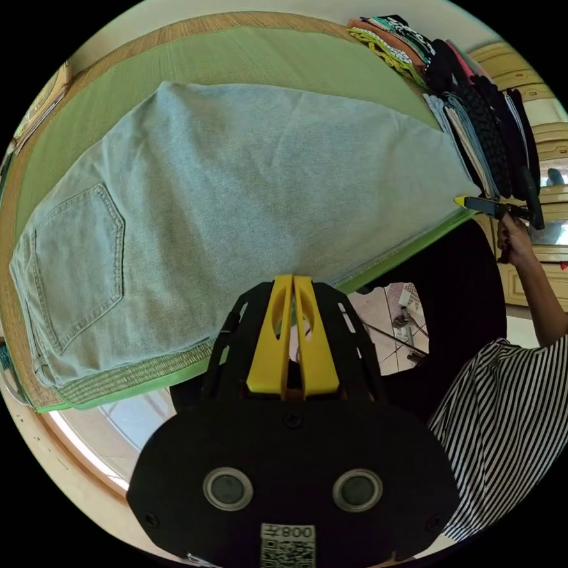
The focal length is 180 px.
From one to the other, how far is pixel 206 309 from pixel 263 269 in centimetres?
8.0

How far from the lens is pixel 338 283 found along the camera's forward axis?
227 millimetres

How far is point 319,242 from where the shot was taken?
0.220m

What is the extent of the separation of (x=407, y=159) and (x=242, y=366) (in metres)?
0.424

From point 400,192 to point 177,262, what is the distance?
0.352 metres

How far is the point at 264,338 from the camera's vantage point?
0.081 metres

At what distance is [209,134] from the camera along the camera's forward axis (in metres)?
0.168

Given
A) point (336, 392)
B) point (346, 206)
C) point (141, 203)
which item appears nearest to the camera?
point (336, 392)

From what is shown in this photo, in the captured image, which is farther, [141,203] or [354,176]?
[354,176]

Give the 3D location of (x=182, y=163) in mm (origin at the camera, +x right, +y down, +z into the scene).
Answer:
(-122, -142, 167)

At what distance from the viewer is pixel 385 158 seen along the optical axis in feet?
0.786

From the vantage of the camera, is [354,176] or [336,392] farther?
[354,176]

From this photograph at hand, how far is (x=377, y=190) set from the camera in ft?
0.773

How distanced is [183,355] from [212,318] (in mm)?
60

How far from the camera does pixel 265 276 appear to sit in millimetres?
206

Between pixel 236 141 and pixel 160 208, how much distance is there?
0.123 m

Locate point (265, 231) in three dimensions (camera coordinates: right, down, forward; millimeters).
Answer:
(-21, -60, 202)

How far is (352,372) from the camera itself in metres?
0.064

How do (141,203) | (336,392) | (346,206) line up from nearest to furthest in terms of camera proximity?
(336,392), (141,203), (346,206)

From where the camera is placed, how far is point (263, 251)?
203 mm

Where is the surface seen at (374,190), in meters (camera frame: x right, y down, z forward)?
(0.138, -0.144, 0.235)

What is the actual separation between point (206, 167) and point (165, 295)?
0.156 meters
